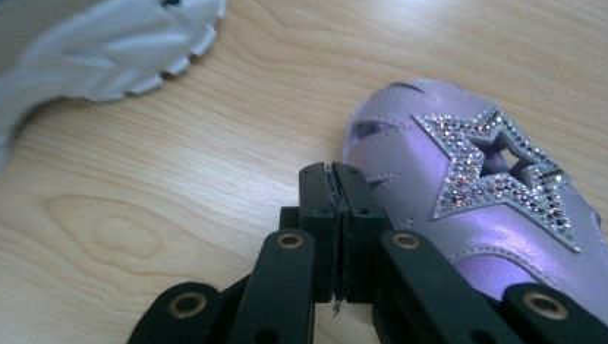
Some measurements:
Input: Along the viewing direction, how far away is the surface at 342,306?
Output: around 114 millimeters
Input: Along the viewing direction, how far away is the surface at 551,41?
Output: around 181 millimeters
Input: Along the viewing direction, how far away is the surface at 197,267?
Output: around 113 millimeters
